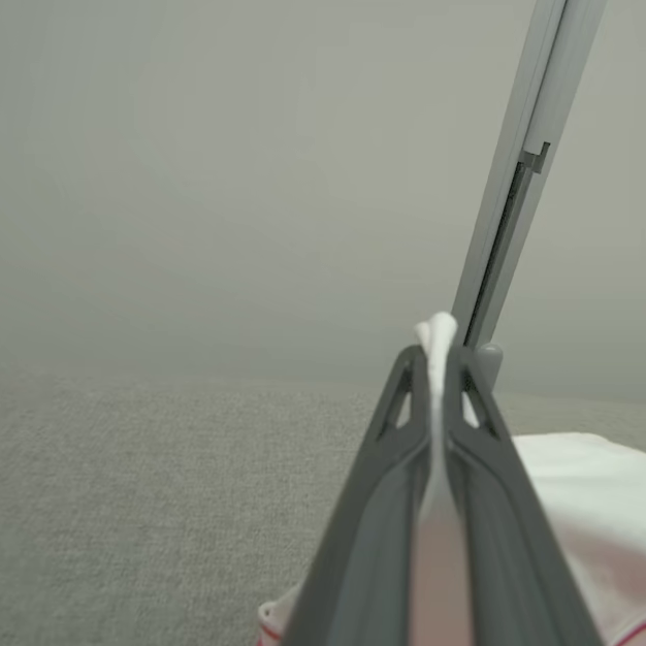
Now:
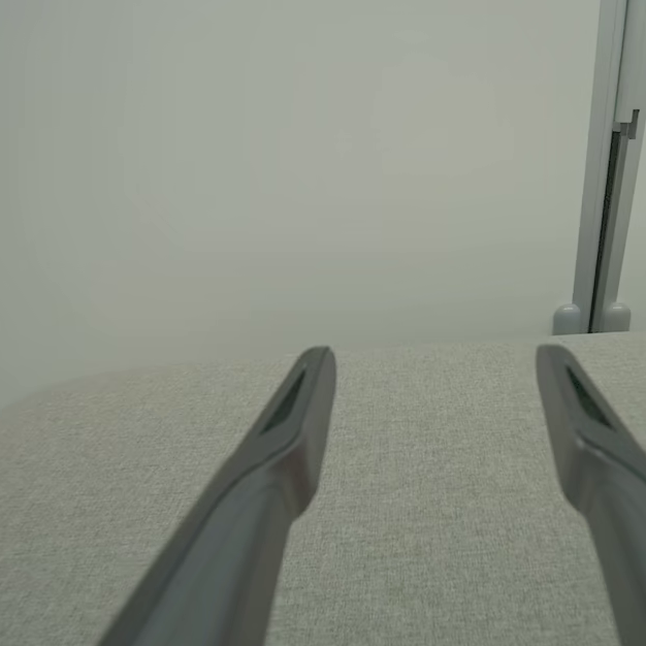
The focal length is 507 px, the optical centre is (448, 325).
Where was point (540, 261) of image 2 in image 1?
[417, 285]
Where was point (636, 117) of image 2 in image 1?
[545, 150]
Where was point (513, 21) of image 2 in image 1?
[434, 3]
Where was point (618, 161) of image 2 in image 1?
[518, 193]
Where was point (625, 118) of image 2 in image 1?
[534, 149]
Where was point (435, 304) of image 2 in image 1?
[286, 314]
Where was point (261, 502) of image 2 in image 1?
on the gripper
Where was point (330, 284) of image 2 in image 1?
[152, 266]
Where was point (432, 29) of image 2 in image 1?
out of view
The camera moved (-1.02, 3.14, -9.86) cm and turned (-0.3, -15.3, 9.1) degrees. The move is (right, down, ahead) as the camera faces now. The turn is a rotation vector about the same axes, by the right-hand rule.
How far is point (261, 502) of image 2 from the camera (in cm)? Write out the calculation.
Same point in image 1: it moves with the camera, so can't triangulate
Depth ≈ 6.8 cm
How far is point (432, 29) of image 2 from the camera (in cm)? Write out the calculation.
Same point in image 1: out of view, so can't triangulate
Depth ≈ 57.8 cm
